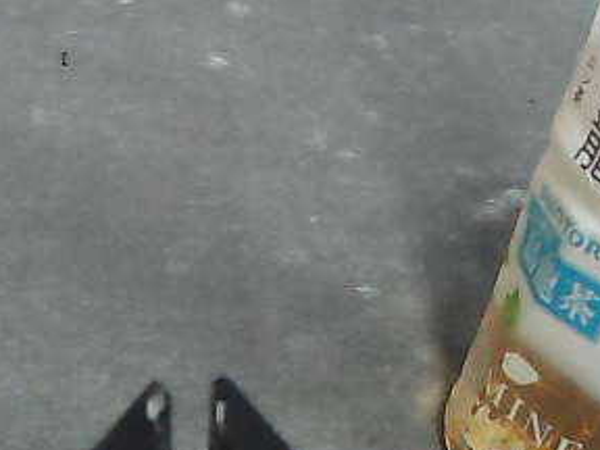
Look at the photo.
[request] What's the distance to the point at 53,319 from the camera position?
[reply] 303 mm
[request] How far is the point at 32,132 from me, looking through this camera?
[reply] 390 mm
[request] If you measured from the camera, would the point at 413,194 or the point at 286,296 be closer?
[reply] the point at 286,296
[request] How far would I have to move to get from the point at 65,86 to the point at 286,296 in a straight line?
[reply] 165 mm
